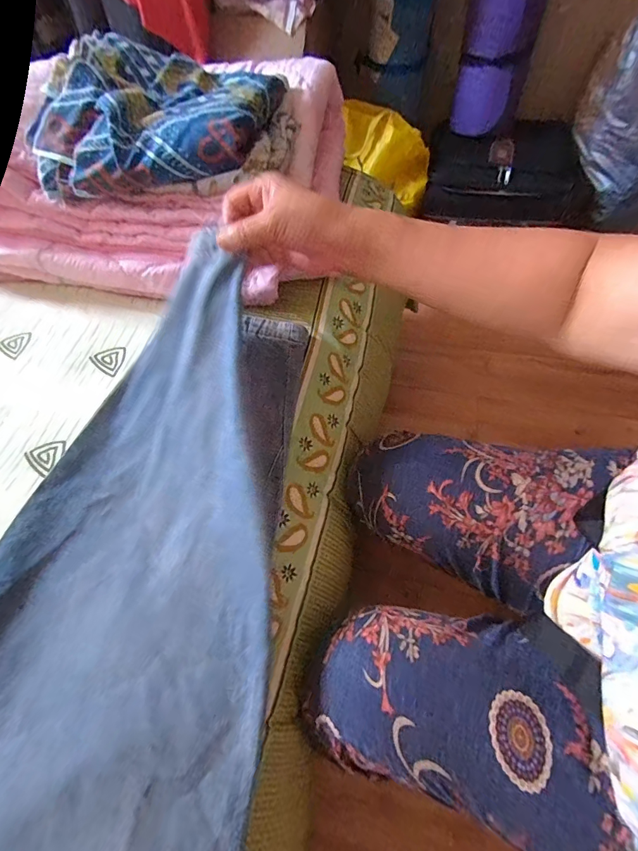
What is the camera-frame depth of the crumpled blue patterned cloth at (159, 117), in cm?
47.4
